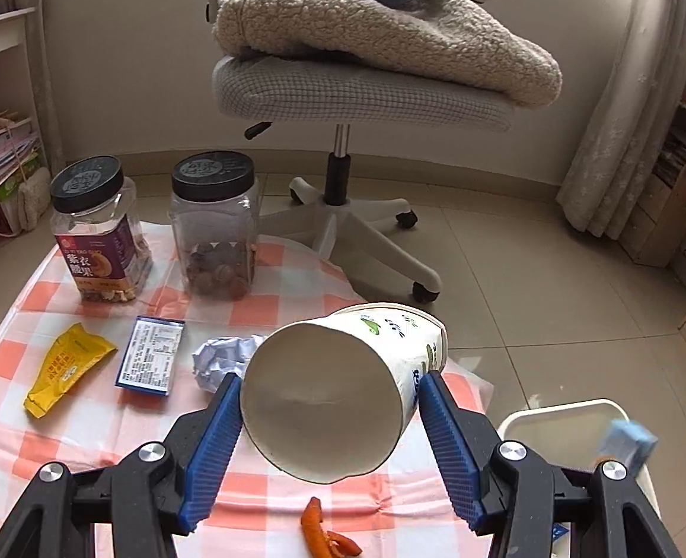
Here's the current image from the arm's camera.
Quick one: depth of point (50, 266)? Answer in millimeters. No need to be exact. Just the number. 436
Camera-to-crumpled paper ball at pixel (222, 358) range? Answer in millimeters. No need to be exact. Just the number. 329
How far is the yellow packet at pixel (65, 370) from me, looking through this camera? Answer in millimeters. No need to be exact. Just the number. 314
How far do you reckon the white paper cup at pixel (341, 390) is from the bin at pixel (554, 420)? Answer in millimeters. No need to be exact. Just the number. 388
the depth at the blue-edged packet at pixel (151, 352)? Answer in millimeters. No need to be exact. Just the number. 338
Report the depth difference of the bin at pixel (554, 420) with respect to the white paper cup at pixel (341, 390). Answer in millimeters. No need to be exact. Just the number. 257
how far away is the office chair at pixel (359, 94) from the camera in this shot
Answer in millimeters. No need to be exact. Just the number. 405
